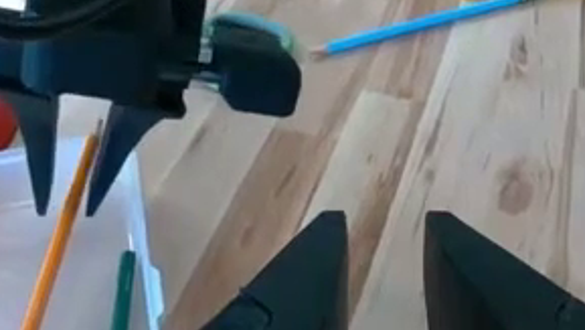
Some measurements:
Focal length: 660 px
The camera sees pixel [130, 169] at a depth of 37.3 cm.
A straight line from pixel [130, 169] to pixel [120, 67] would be 13.5 cm long.
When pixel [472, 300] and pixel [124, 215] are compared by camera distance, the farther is pixel [124, 215].
